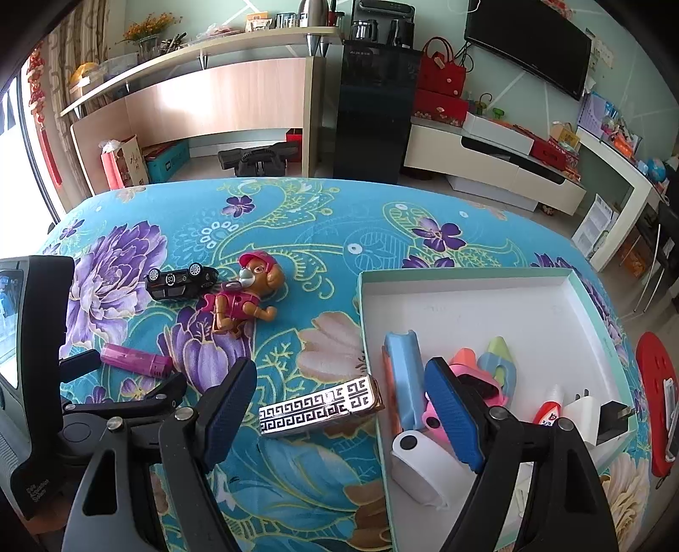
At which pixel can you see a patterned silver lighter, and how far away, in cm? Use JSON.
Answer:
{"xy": [321, 406], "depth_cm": 14.1}

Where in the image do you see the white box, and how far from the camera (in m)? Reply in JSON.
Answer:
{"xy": [552, 306], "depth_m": 0.232}

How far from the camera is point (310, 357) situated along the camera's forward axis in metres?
0.19

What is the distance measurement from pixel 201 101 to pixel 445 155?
129.8 centimetres

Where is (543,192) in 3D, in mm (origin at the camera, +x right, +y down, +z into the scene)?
(1239, -597, 1122)

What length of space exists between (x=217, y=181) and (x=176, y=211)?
3.43 inches

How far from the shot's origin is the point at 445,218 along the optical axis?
12.13 inches

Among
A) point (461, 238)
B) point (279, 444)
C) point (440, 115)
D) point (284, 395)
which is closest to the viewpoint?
point (279, 444)

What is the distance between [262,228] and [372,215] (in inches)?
5.08

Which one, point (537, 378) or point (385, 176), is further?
point (385, 176)

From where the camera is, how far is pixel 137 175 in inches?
38.82

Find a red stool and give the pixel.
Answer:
(656,382)

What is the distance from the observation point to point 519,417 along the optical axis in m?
0.16

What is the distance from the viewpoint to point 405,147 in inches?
41.95

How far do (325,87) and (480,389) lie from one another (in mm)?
1456

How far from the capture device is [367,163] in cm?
112.0

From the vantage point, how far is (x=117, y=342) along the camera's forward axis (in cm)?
17.7

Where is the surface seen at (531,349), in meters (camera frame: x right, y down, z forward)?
(0.187, 0.056, 0.198)

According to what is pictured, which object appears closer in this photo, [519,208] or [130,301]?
[130,301]

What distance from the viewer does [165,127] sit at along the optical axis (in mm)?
1035
